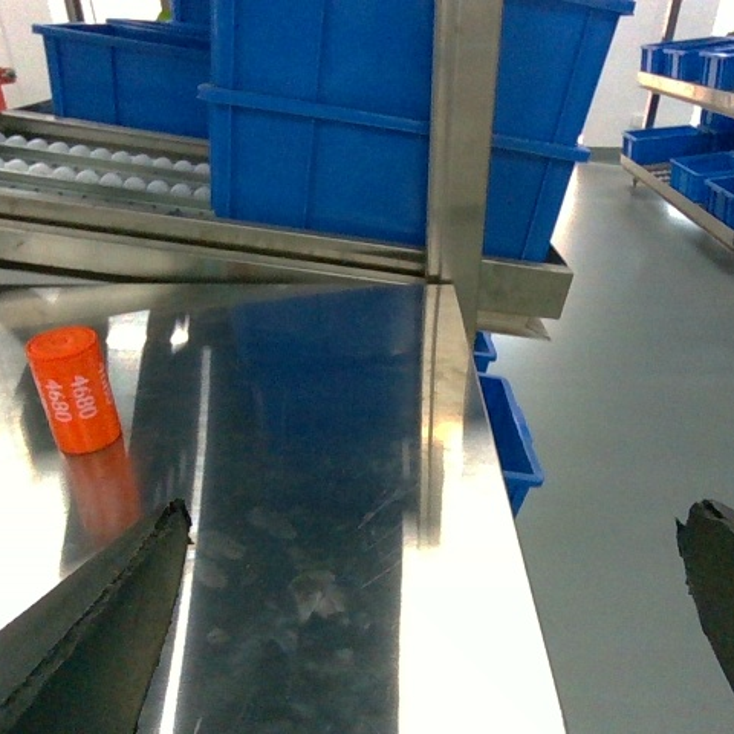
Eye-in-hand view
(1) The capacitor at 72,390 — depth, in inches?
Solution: 16.5 inches
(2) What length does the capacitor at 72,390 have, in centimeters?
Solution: 9.6 centimeters
